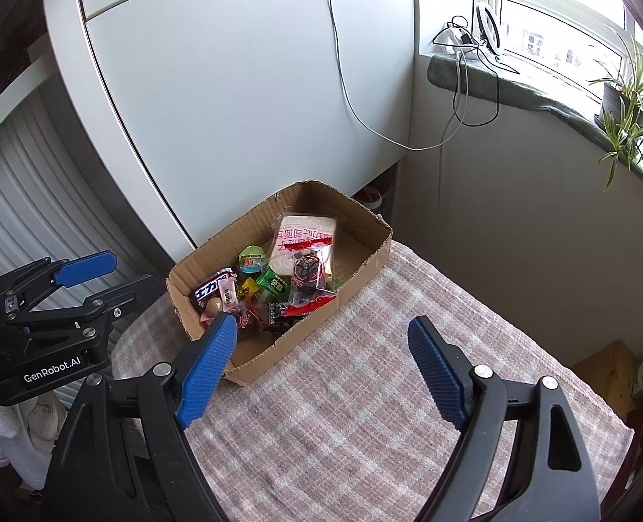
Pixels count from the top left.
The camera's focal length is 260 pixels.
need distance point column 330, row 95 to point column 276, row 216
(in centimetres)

approx. 23.4 cm

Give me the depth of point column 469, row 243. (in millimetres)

approx. 708 mm

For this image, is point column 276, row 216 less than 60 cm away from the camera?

yes

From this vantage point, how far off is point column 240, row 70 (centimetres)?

approx. 25.5 cm

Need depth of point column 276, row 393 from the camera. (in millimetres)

approx. 264 mm

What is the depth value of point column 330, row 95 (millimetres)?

approx. 385 mm

